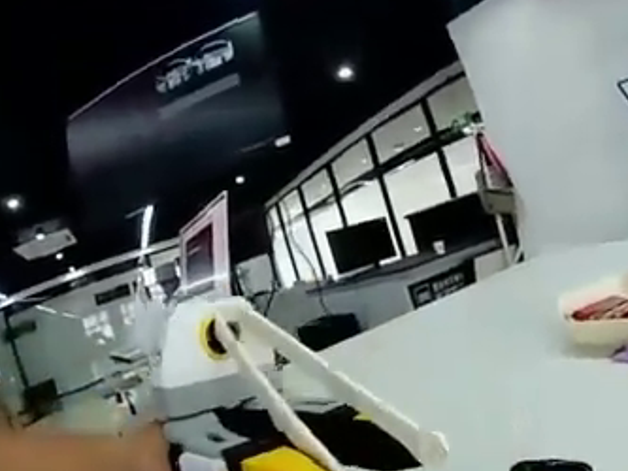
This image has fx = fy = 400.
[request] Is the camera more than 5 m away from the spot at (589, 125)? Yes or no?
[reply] No.
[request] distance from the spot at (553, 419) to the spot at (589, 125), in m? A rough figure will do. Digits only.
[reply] 2.65
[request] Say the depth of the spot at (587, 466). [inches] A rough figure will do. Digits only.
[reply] 6
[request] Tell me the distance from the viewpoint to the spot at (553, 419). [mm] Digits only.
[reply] 223
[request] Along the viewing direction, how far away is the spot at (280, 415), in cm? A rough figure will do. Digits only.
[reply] 15
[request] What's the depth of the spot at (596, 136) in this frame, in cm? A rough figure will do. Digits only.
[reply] 209
